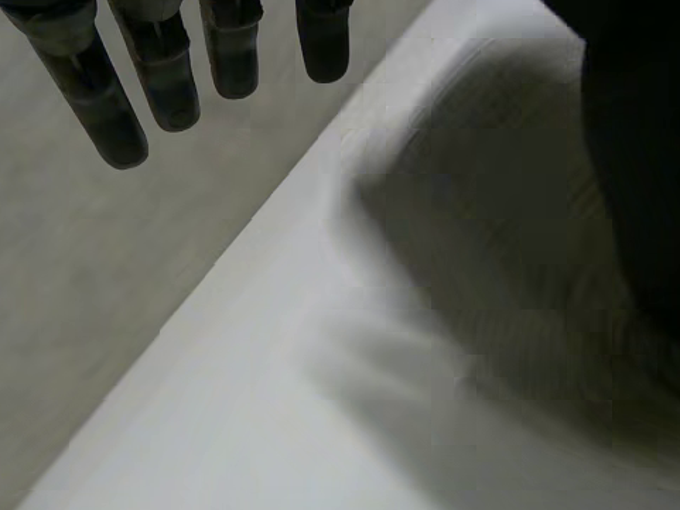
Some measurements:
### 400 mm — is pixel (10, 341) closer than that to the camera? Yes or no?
no

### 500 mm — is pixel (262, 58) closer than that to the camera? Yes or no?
no

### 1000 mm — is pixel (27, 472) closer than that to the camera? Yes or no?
yes

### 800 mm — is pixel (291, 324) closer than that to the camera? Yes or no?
yes

